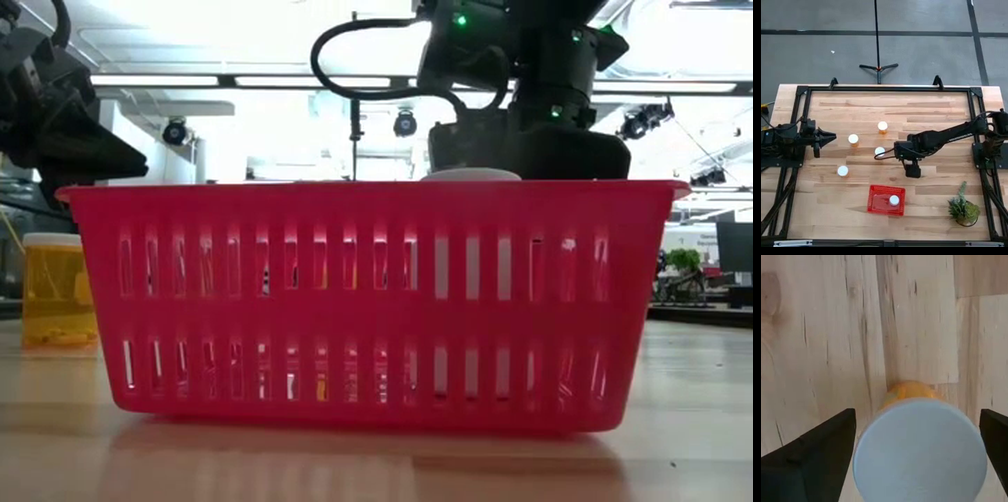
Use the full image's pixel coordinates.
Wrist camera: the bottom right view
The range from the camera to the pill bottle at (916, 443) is 71 millimeters.
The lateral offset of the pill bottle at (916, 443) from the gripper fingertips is 5 millimeters to the left.
